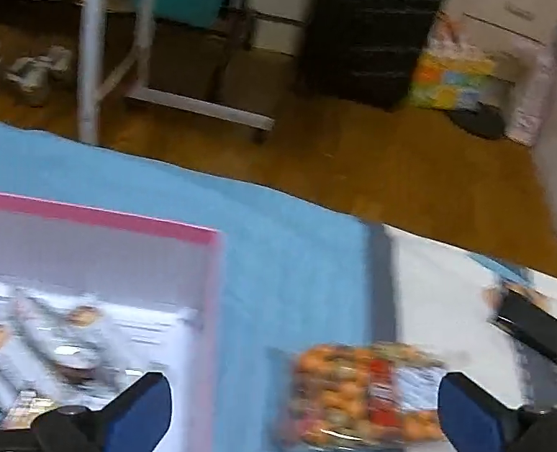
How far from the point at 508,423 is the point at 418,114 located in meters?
1.710

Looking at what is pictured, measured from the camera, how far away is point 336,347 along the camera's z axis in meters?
0.429

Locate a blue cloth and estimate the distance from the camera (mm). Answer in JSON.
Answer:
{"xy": [293, 244], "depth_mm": 541}

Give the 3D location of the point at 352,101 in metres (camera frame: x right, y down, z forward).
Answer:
(0.231, -0.391, 1.652)

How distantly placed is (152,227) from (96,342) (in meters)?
0.097

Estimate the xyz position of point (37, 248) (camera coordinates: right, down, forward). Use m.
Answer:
(-0.187, 0.016, 0.389)

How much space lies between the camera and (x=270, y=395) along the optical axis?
41.5cm

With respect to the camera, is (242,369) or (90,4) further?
(90,4)

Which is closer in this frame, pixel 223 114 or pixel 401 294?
pixel 401 294

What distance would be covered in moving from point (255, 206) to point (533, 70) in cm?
143.7

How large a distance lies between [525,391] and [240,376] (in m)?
0.273

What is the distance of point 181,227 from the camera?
37.7 cm

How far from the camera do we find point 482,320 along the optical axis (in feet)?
1.710

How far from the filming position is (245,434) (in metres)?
0.387

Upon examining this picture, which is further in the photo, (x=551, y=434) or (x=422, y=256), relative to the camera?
(x=422, y=256)

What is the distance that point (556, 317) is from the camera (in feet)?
1.785

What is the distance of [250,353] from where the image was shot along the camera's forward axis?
44.1 centimetres

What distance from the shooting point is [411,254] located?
570 millimetres
